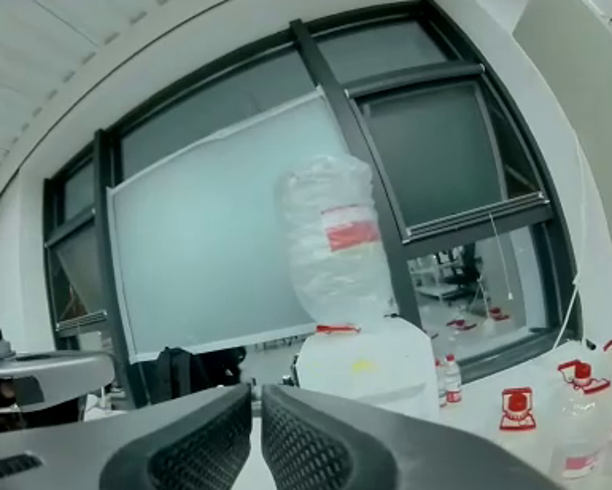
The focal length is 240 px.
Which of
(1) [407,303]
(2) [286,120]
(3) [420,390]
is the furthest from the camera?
(2) [286,120]

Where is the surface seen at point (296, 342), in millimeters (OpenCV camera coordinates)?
(-44, 585, 1380)

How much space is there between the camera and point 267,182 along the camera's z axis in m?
1.401

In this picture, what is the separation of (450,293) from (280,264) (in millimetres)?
991

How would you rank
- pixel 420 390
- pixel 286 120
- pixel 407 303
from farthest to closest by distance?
pixel 286 120 > pixel 407 303 > pixel 420 390

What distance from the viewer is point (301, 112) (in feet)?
4.629

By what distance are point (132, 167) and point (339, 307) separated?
2.037 m

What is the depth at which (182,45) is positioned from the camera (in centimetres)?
140.7

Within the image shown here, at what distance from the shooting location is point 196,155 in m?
1.508

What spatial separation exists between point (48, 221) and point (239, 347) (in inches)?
100.37

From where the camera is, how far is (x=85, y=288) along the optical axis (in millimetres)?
1555

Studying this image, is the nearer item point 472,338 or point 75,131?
point 472,338

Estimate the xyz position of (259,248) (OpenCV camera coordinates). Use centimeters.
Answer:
(-26.5, 2.2, 137.6)

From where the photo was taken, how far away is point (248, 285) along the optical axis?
4.484 feet

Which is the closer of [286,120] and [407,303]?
[407,303]

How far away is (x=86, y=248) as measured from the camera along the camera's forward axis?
158.7cm

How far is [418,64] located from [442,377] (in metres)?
1.728

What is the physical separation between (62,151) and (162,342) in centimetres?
227.9

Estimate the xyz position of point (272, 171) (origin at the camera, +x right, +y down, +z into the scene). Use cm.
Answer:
(-18.9, -44.3, 140.5)

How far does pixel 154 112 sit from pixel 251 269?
163.6 cm

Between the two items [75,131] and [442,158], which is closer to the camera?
[442,158]

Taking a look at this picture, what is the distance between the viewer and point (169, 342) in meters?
1.409

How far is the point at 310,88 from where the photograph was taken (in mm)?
1448
